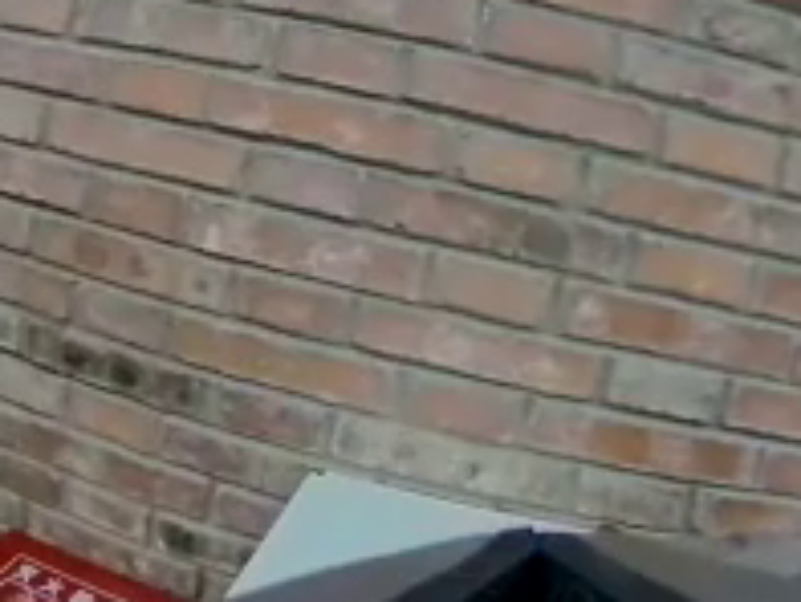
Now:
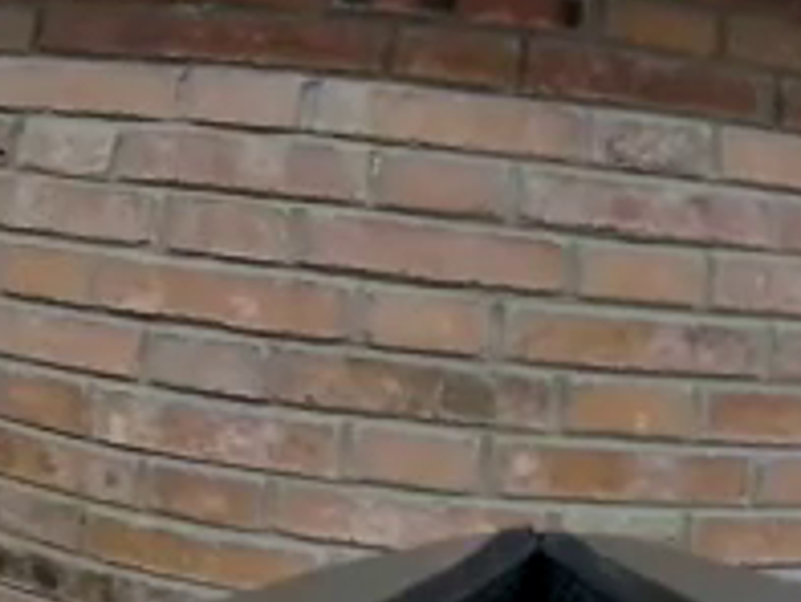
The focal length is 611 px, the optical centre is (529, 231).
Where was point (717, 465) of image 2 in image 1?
[762, 337]
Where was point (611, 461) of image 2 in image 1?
[668, 318]
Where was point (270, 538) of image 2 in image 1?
[346, 351]
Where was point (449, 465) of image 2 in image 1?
[521, 301]
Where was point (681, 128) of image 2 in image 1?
[775, 18]
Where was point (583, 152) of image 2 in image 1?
[680, 27]
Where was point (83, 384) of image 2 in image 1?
[183, 194]
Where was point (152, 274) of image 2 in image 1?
[261, 97]
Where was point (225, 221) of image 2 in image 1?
[336, 53]
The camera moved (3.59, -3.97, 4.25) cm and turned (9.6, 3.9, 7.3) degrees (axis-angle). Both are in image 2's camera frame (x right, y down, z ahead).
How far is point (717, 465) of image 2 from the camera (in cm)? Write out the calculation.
Same point in image 1: (762, 337)
Lens distortion: too large to triangulate
Depth ≈ 51.6 cm
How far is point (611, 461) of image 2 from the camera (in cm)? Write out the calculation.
Same point in image 1: (668, 318)
Lens distortion: too large to triangulate
Depth ≈ 50.9 cm
